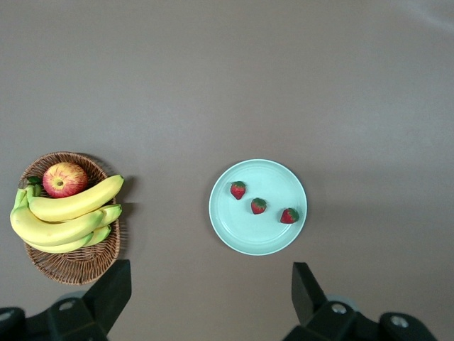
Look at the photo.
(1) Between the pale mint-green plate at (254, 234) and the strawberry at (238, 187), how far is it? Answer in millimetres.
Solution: 111 mm.
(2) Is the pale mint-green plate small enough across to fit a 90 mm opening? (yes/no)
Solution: No.
